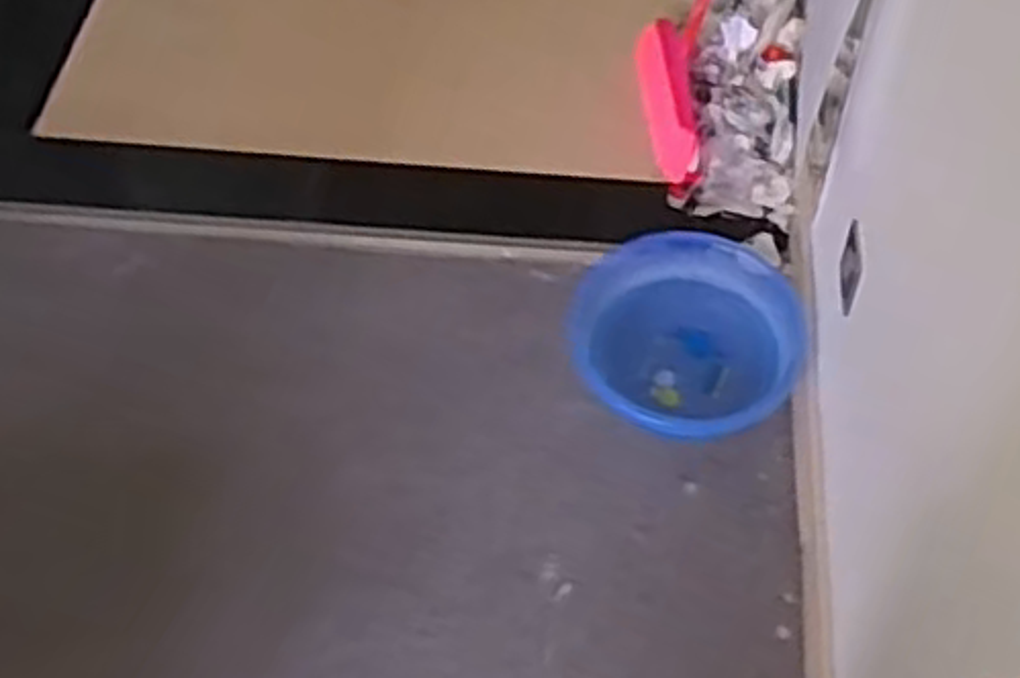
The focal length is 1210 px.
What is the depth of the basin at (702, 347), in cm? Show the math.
Opposite edges: (567, 332), (807, 332)
True span ≈ 33.5 cm
Span in pixels = 807 - 567 = 240 px
Distance = focal length * true span / span in pixels = 1210 * 33.5 / 240 = 168.9 cm
